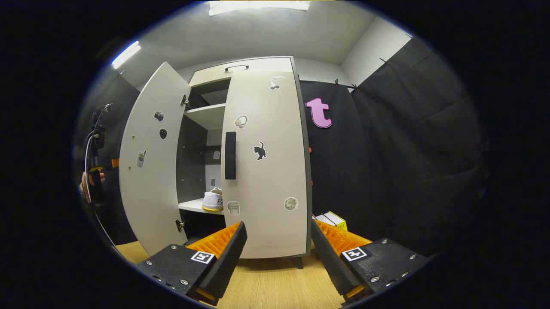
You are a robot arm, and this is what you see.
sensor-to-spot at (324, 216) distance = 52.8 cm
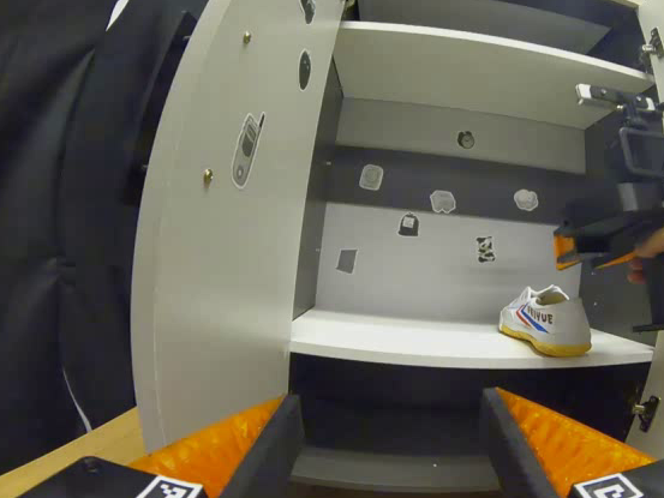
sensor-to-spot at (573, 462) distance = 7.9 cm
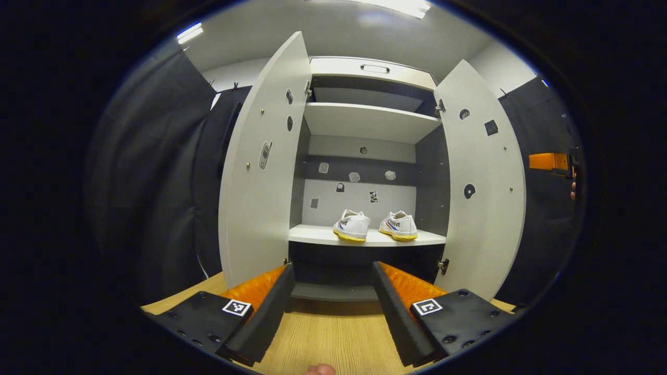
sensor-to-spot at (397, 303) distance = 7.2 cm
